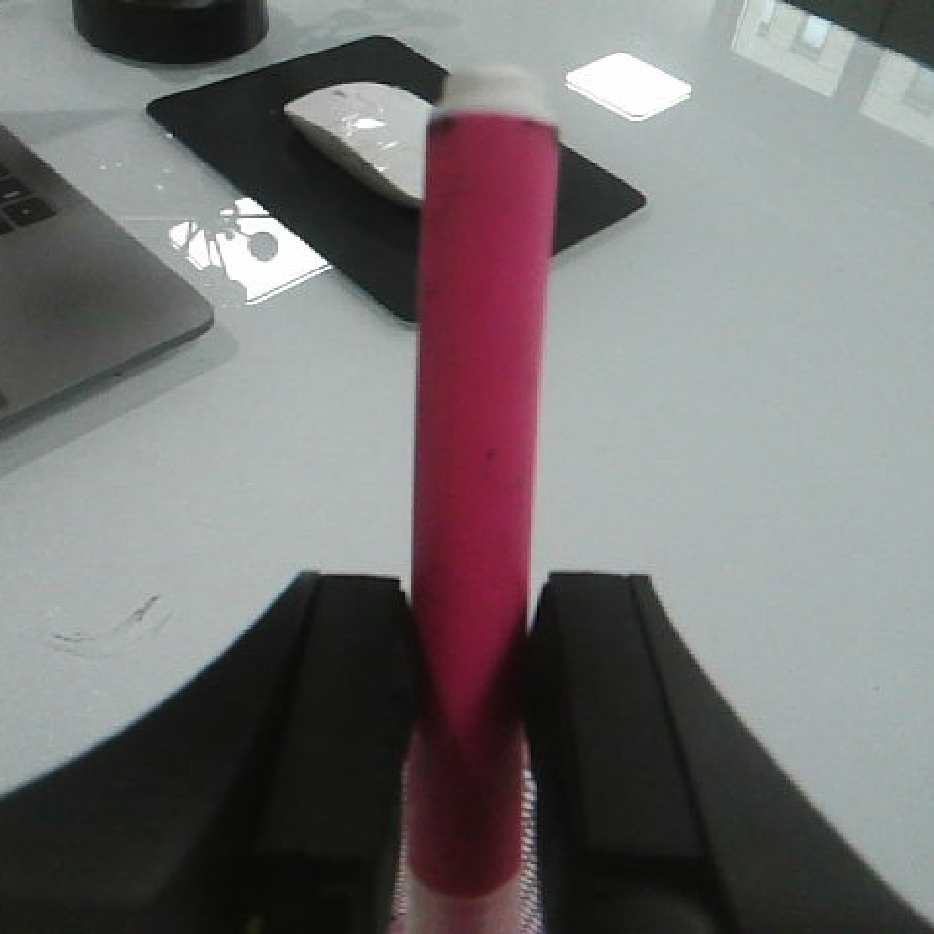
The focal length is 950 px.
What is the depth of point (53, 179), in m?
0.419
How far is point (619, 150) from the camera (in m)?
0.516
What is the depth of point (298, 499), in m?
0.328
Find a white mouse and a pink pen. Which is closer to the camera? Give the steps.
White mouse: pixel (366, 125), depth ≈ 45.5 cm
Pink pen: pixel (493, 146), depth ≈ 9.2 cm
Comparison: 9.2 < 45.5
Answer: pink pen
